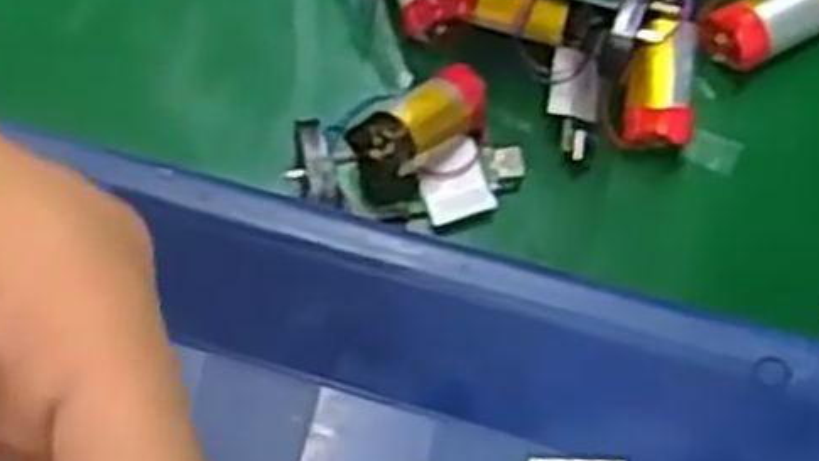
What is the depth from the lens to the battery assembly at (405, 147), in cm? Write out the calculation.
Edges: (285, 178), (487, 104)
Physical span across the line of sight ~ 4.9 cm
Apparent span = sqrt((487 - 285)**2 + (178 - 104)**2) = 215 px
Focal length ~ 1340 px
Distance = focal length * physical span / apparent span = 1340 * 4.9 / 215 = 30.5 cm
